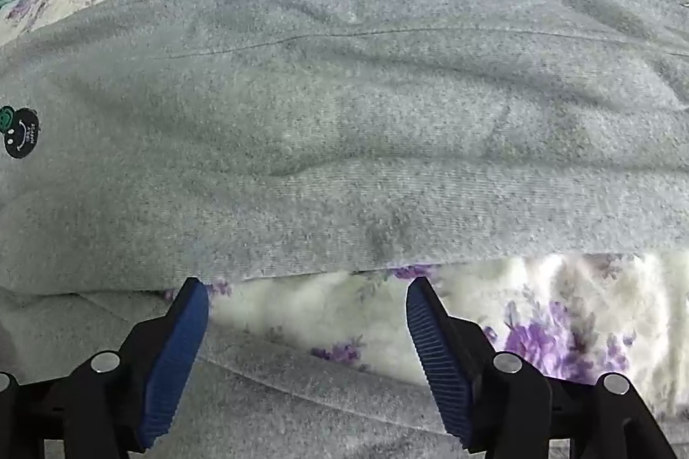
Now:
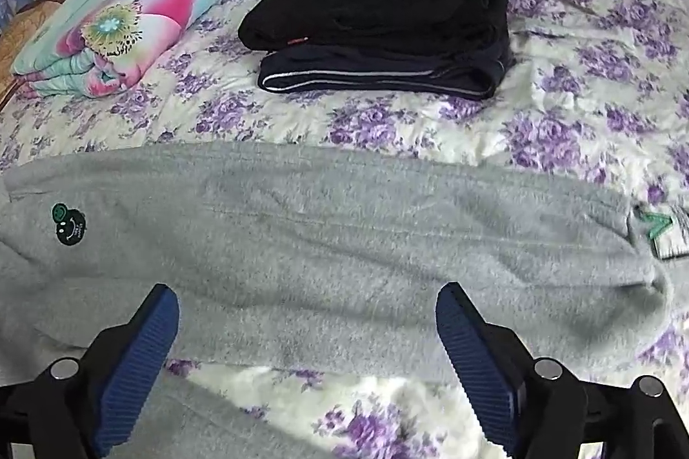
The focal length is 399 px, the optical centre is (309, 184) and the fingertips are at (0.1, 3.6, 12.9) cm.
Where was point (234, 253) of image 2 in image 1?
[257, 96]
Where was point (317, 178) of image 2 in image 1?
out of view
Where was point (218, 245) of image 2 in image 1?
[229, 90]
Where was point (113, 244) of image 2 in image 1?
[75, 138]
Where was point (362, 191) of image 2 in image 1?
out of view
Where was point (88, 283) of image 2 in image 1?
[47, 200]
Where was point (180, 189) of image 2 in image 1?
[159, 40]
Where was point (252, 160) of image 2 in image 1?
out of view
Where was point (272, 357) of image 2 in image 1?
[352, 253]
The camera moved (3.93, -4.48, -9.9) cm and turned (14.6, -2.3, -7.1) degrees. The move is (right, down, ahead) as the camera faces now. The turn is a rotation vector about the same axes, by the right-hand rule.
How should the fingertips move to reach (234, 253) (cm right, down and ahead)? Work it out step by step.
Match in image 1: (257, 96)
Lens distortion: small
With the camera's turn undone = (257, 96) rotated by (-14.6, 2.3, 7.1) degrees = (279, 194)
Disparity in y = 194 - 253 = -59 px
Pixels from centre = 194 - 184 = 10 px
Depth = (focal length × move down - pixels from centre × move ahead) / disparity = (399 × (-4.48) - 10 × (-9.9)) / (-59) = (-1787.52 - (-99)) / (-59) = -1688.52 / (-59) = 28.6 cm
Right of the camera ≈ -5.5 cm
Down from the camera ≈ 5.1 cm
Offset = (right, down, depth) - fingertips = (-5.5, 5.1, 28.6) - (0.1, 3.6, 12.9) = (-5.6, 1.5, 15.7) cm
Between the fingers? no
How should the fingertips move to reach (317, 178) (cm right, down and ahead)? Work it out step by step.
Match in image 1: out of view, so can't triangulate
Estimated depth ≈ 29.2 cm
Right of the camera = (x - centre x) × depth / focal length = (317 - 309) × 29.2 / 399 = 0.6 cm
Down from the camera = (y - centre y) × depth / focal length = (178 - 184) × 29.2 / 399 = -0.4 cm
Offset = (right, down, depth) - fingertips = (0.6, -0.4, 29.2) - (0.1, 3.6, 12.9) = (0.5, -4.0, 16.3) cm
Between the fingers? no
